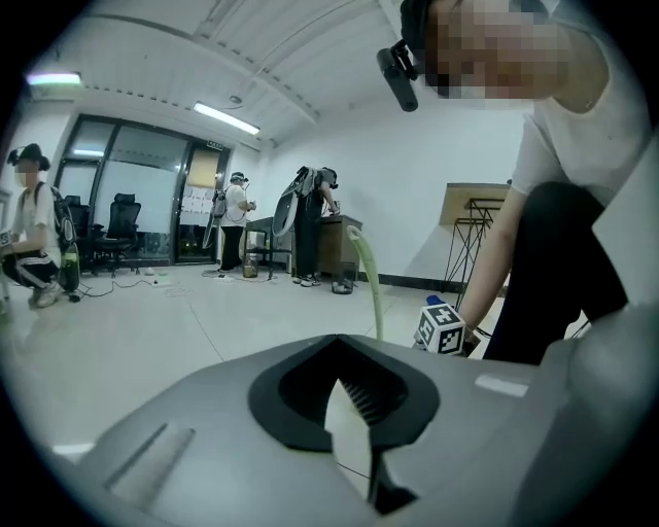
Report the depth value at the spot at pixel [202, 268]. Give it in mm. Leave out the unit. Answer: 2266
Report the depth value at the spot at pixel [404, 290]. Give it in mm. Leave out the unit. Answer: 1523
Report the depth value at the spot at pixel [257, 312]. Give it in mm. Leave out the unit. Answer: 828
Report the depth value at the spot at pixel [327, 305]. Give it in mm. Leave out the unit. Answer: 1046
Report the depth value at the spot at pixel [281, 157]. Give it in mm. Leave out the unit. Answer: 2932
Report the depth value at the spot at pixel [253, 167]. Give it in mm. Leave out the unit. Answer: 3112
